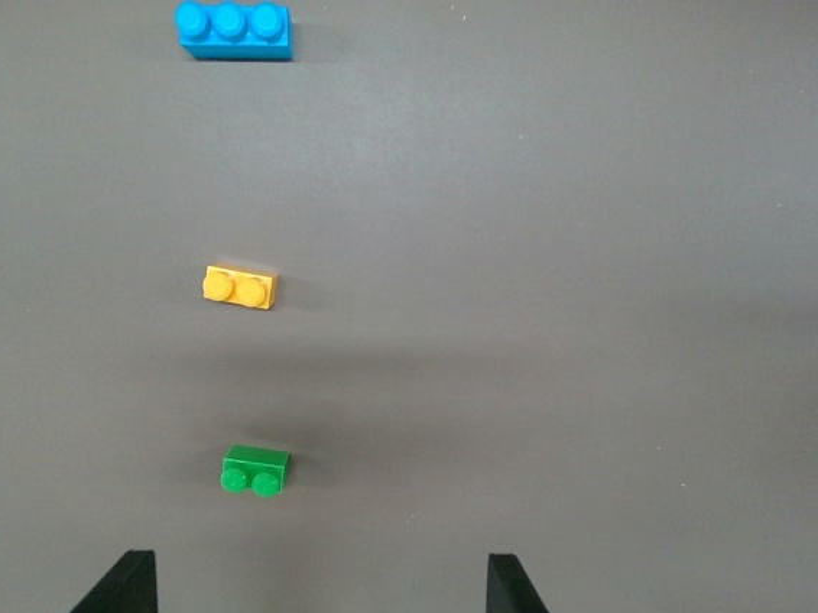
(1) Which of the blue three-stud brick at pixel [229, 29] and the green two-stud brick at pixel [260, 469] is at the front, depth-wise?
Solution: blue three-stud brick
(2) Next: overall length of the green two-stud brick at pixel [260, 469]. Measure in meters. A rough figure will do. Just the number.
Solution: 0.06
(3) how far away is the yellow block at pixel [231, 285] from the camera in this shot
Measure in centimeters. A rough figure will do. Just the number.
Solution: 53
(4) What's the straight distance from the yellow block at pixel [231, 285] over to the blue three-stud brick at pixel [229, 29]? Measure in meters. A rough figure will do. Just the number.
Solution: 0.22
